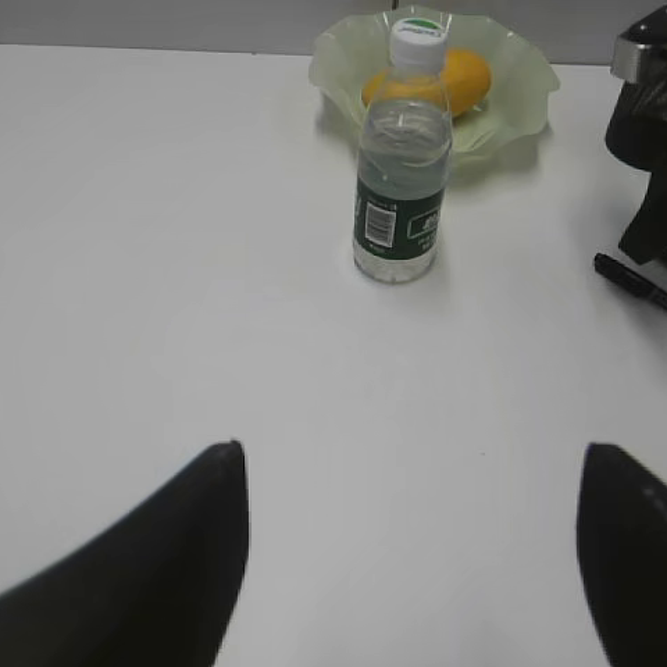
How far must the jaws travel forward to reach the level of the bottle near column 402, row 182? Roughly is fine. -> 32cm.
